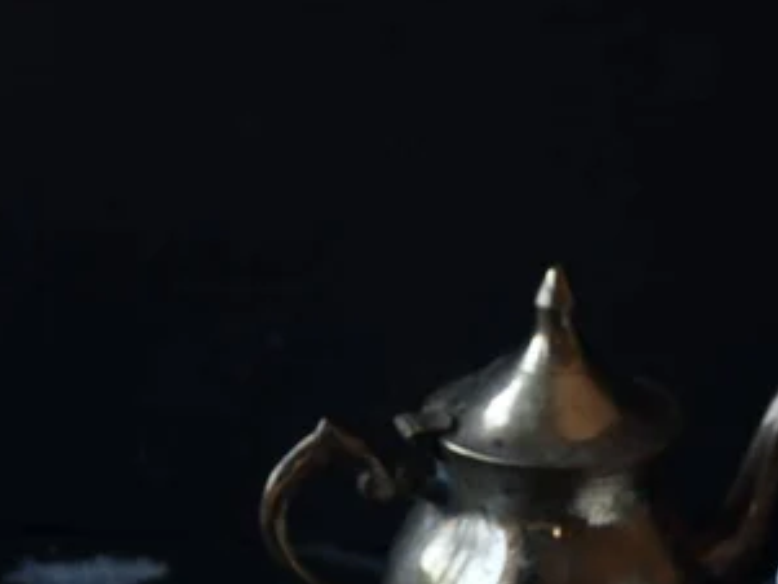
The teapot handle located at x=283, y=502 is how far from the camera? A rough figure will do.
Answer:
135 centimeters
Kindly provide the distance between the teapot body located at x=544, y=577 and the teapot handle located at x=283, y=502. A rough figure will do.
Answer:
12 centimeters
Are the camera and the surface at x=117, y=404 separated by more than 70 centimeters?
Answer:
yep
Tell me the distance between the camera and the teapot spout located at x=758, y=484. A rough figure will do.
Answer:
135 centimeters
